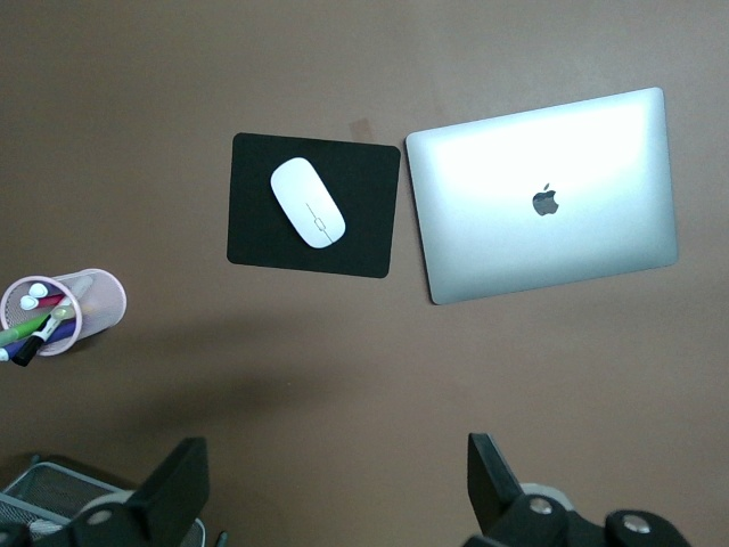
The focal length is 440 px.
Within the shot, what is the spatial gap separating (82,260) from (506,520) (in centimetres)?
62.1

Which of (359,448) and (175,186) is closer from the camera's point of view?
(175,186)

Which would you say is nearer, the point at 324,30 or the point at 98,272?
the point at 324,30

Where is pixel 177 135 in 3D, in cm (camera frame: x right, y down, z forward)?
(-23.5, -17.7, 54.1)

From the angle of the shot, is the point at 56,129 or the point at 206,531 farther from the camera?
the point at 206,531

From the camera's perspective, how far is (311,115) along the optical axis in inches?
20.93

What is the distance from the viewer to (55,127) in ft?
1.787

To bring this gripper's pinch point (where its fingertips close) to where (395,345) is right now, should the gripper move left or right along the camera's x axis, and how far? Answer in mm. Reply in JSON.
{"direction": "right", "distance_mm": 46}

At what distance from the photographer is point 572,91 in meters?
0.516

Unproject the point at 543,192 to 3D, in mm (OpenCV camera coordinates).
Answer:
(211, -103, 527)

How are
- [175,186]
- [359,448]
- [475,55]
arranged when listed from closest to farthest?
1. [475,55]
2. [175,186]
3. [359,448]

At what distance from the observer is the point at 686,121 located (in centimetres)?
51.5

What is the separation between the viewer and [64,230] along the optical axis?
563 millimetres

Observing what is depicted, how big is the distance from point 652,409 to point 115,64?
0.801 m

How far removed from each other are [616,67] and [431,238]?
11.51 inches

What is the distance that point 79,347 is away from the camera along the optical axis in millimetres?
584

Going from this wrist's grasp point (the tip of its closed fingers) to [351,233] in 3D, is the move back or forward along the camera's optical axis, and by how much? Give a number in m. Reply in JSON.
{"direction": "forward", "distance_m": 0.385}

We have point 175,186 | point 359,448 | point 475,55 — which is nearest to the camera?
point 475,55

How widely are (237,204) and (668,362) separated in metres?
0.580

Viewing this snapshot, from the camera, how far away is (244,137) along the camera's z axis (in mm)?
538

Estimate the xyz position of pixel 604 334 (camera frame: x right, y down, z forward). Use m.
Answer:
(0.299, 0.071, 0.555)

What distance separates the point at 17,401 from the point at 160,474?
64.4 centimetres

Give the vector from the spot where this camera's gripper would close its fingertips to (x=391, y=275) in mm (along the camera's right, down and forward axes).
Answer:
(39, -66, 391)

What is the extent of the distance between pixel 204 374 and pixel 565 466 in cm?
49.5

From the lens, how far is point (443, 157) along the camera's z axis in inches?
20.66

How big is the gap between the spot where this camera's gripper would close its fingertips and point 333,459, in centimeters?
46.7

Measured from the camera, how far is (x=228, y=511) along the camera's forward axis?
1.998 ft
